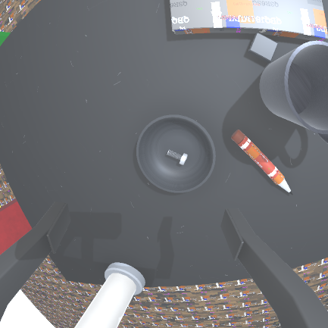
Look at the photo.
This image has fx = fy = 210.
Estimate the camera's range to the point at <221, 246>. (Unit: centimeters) 31.6 cm.
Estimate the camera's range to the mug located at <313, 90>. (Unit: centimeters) 20.2 cm.
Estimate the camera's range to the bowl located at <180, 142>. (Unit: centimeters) 27.6 cm.
